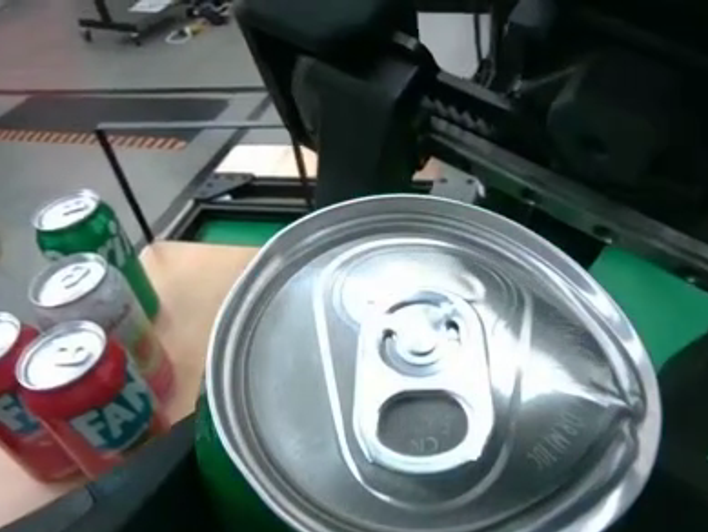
### Are the gripper fingertips closer than 100 mm to the red Fanta can at (88, 398)?
no

### Does the green can at (77, 221) appear on the left or right relative to the tool tip? Tell me briefly.
The green can at (77, 221) lies to the gripper's left.

### Distance of the green can at (77, 221) from the lens in millimetres? Tell me briefly.
The depth of the green can at (77, 221) is 455 mm.

